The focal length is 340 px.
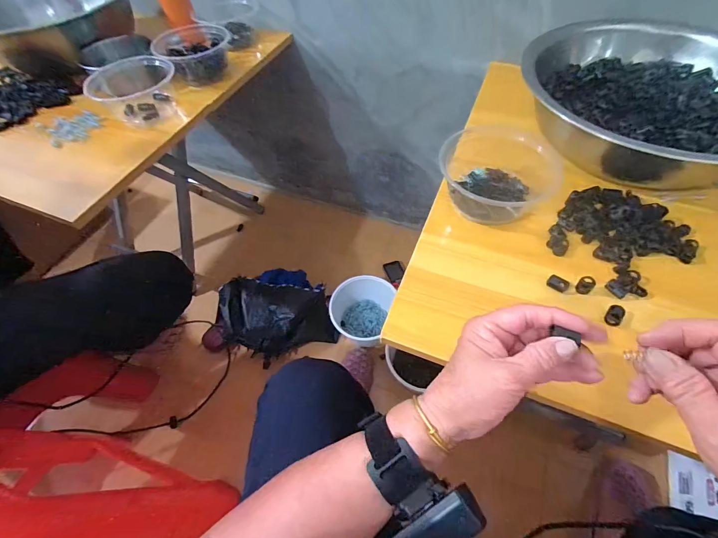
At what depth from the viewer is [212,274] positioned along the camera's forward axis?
105.1 cm

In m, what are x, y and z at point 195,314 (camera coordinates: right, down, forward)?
(-0.471, 0.132, 0.968)

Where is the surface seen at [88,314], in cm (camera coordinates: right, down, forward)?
(-50.8, 8.5, 63.1)

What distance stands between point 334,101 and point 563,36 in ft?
1.710

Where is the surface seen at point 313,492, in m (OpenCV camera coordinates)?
(-0.032, 0.159, 0.239)

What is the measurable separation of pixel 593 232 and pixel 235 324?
738mm

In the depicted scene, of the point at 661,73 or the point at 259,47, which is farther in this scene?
the point at 259,47

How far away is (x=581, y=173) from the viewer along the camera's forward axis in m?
0.438

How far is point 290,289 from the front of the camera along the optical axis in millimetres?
809

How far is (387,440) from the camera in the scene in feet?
0.823

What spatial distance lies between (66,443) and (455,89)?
104.1 centimetres

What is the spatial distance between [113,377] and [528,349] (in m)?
0.865

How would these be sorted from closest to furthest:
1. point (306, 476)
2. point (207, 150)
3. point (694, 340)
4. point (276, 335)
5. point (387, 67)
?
point (694, 340), point (306, 476), point (387, 67), point (276, 335), point (207, 150)

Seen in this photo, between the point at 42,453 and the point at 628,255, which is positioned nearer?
the point at 628,255

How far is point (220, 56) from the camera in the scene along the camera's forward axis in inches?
25.18

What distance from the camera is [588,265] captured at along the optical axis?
36.9cm

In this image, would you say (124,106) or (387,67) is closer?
(124,106)

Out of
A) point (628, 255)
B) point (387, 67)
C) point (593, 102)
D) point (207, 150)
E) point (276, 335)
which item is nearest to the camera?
point (628, 255)

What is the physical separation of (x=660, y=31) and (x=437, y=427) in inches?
22.51

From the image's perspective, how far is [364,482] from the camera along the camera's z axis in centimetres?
24.9

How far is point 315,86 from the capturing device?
837mm

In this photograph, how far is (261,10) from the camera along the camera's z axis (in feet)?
2.397

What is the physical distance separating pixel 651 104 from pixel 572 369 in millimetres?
461
